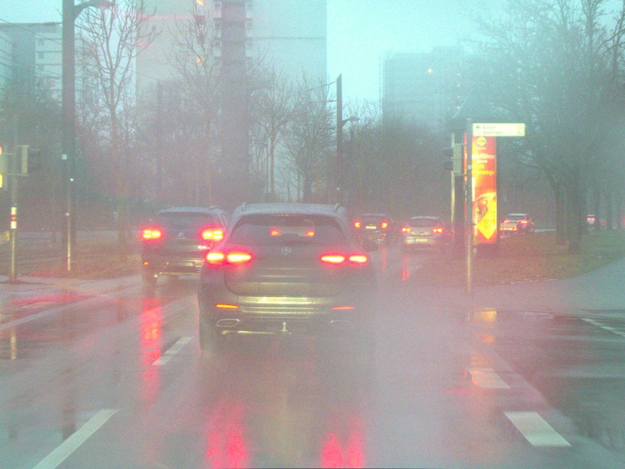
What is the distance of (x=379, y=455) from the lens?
12.9m

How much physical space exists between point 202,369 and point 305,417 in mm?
1093

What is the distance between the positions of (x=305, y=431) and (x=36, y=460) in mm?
5212

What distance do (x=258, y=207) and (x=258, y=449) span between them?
2326 mm

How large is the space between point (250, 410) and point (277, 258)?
58.5 inches

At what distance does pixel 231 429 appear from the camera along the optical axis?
13.0 m

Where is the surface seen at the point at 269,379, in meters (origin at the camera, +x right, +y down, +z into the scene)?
(-0.42, 1.40, 12.95)

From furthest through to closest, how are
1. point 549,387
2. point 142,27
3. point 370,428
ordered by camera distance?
point 142,27 > point 549,387 > point 370,428

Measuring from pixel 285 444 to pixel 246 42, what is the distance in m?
34.4

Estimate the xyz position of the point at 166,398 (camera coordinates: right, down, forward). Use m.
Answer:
(-1.40, 1.56, 12.87)

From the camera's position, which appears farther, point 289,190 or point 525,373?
point 525,373

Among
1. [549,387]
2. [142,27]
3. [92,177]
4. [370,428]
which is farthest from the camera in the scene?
[142,27]

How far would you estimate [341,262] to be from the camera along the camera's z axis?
13067mm

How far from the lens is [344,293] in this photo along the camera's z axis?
13.0m

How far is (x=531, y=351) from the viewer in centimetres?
2596

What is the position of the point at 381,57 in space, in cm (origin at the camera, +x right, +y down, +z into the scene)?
(136, -344, 2617)

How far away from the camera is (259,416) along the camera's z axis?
12975mm

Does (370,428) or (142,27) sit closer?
(370,428)

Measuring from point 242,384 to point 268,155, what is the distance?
7.26ft

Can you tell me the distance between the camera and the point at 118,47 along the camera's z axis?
116ft

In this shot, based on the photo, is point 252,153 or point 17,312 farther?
point 17,312

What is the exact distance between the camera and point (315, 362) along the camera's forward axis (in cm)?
1302

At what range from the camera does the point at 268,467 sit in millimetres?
12992
